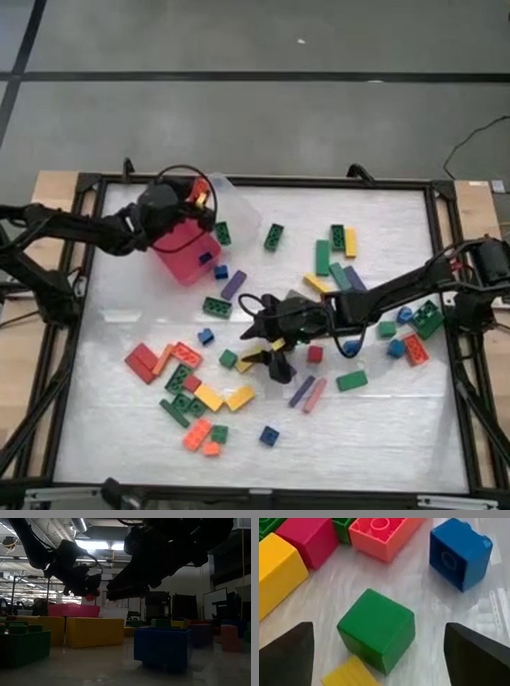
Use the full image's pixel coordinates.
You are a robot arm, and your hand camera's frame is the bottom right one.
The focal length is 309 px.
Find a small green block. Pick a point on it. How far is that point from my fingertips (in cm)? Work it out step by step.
Where the fingertips would meet: at (379, 636), depth ≈ 10.9 cm
Small green block: at (376, 631), depth ≈ 15.9 cm
Ahead = object depth − fingertip depth = 15.9 − 10.9 = 5.0 cm
Right of the fingertips ≈ 0.3 cm
Down from the fingertips ≈ 0.6 cm
Straight-line distance = √(ahead² + right² + down²) = √(5.0² + 0.3² + 0.6²) = 5.0 cm
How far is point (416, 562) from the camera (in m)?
0.217
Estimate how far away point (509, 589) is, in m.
0.191
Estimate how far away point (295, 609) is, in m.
0.214
